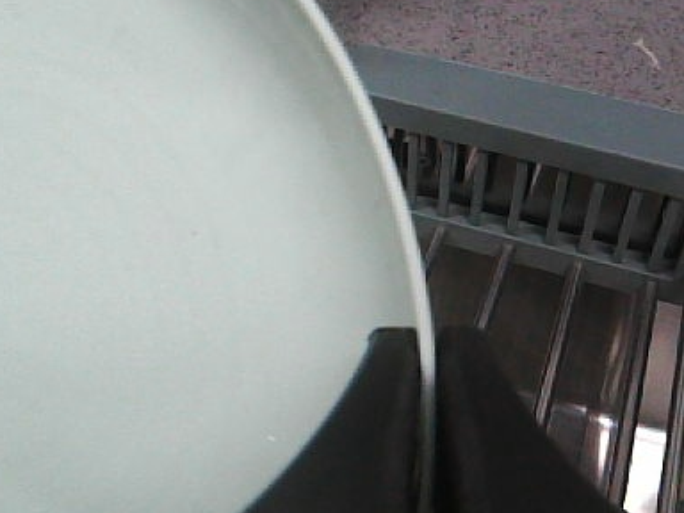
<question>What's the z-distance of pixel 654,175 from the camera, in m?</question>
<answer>0.363</answer>
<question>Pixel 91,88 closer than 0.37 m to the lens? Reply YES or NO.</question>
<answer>YES.</answer>
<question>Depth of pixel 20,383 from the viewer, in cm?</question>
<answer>15.9</answer>
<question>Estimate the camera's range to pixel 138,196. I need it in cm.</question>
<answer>15.0</answer>
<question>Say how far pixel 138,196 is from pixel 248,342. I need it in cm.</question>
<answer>3.1</answer>
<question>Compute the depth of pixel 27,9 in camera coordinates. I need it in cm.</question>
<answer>15.6</answer>
